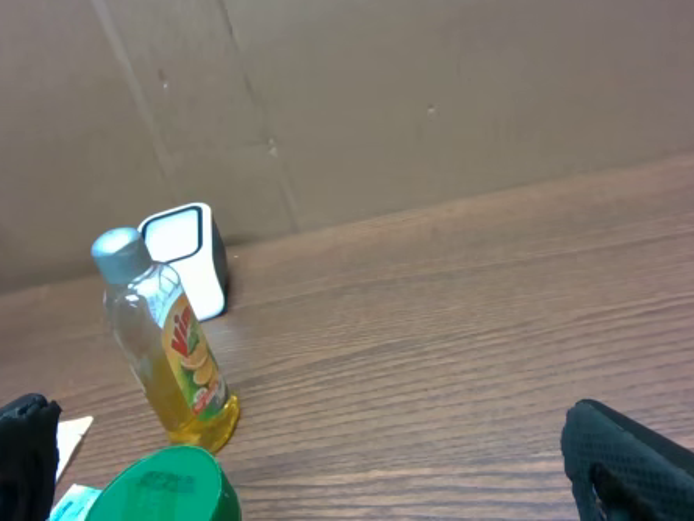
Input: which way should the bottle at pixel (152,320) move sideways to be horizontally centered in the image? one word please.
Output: Right
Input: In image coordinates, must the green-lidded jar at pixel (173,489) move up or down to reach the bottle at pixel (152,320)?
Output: Up
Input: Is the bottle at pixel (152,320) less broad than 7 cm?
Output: Yes
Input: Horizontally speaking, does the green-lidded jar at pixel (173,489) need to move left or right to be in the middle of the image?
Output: Right
